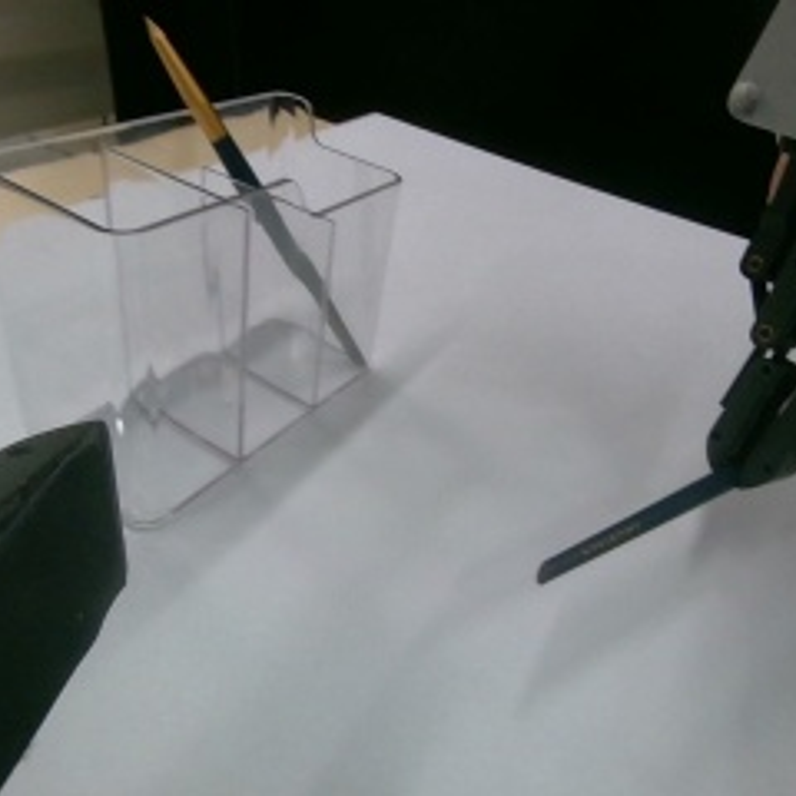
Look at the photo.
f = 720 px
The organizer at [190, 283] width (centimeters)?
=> 13.0 centimeters.
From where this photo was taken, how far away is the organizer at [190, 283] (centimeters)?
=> 18.8 centimeters.
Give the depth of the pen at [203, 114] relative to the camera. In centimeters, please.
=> 23.7 centimeters.
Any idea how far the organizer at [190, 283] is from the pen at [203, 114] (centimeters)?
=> 8.1 centimeters.
